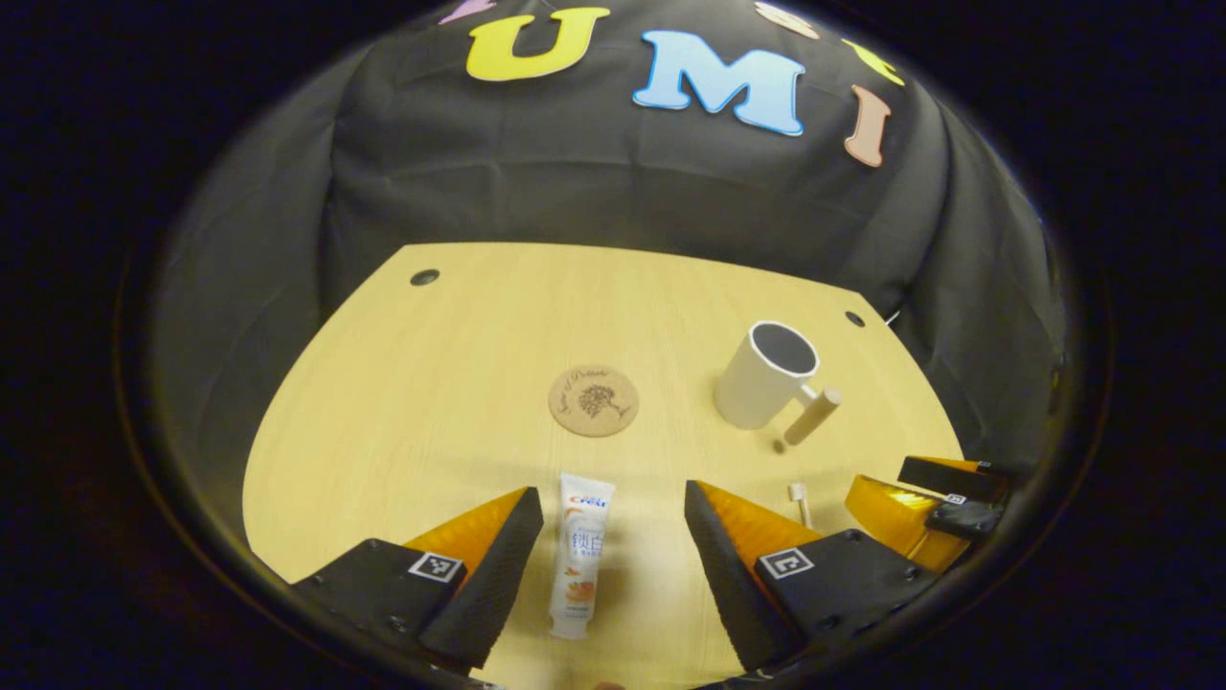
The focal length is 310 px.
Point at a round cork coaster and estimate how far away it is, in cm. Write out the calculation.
Location: (594, 396)
Edge pixels: (548, 401), (638, 401)
Size in the image = 638 − 548 = 90 px
Real size ≈ 9.8 cm
Depth = focal length × real size / size in the image = 310 × 9.8 / 90 = 33.8 cm
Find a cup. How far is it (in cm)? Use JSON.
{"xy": [772, 367], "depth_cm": 24.9}
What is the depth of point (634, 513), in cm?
23.5
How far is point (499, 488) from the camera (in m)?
0.238
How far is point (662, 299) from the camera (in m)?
0.505
